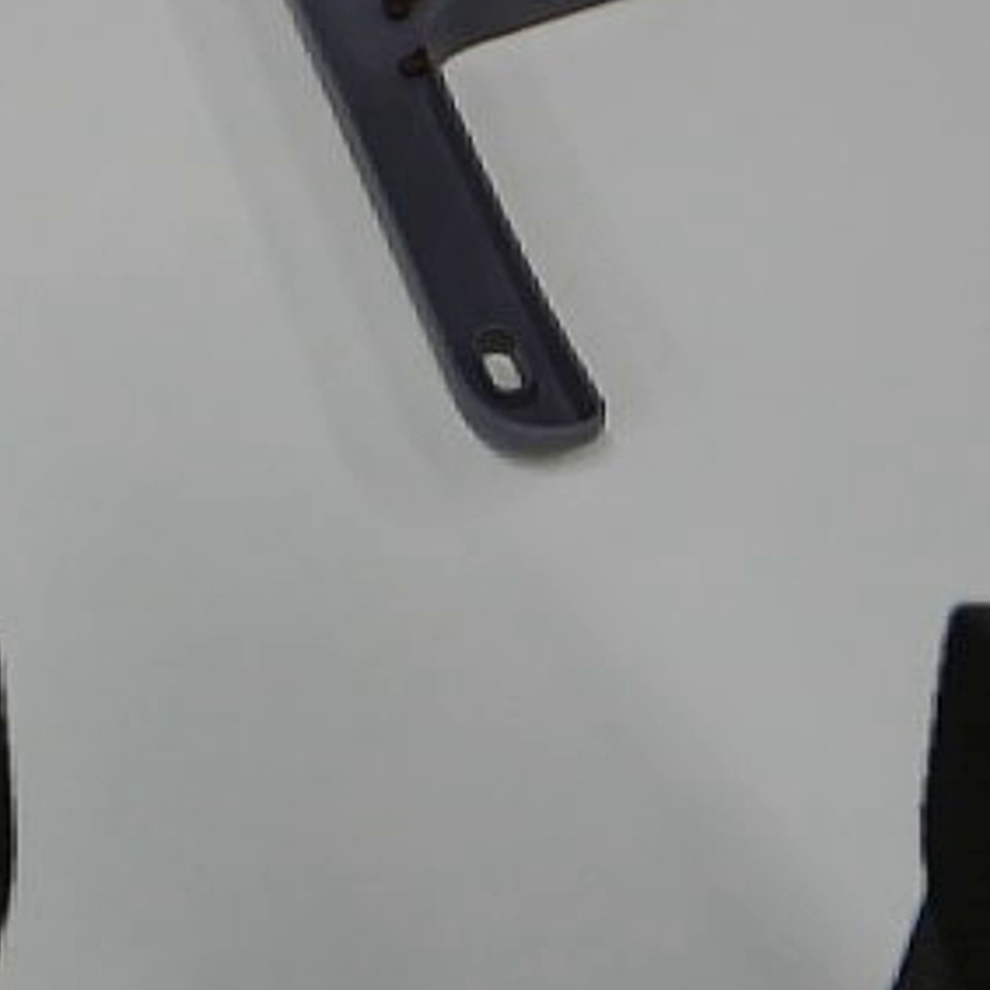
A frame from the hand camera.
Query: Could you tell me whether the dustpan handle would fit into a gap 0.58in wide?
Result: nope
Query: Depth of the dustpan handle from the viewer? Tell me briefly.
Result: 16.7in, roughly.
